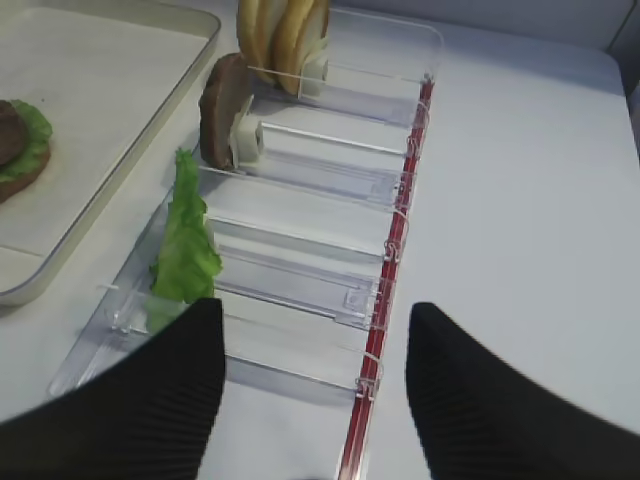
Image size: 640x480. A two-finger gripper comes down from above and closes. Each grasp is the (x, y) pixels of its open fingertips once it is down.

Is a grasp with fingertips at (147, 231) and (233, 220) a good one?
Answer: Yes

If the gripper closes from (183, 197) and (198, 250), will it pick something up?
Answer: No

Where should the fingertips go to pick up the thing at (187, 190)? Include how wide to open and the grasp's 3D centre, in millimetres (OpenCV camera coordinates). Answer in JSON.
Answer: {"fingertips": [[153, 231], [226, 214]], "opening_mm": 43, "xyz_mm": [-80, -1, 294]}

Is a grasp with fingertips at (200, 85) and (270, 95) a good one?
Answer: Yes

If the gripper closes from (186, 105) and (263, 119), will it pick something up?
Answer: Yes

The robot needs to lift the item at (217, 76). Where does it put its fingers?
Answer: [[189, 95], [266, 114]]

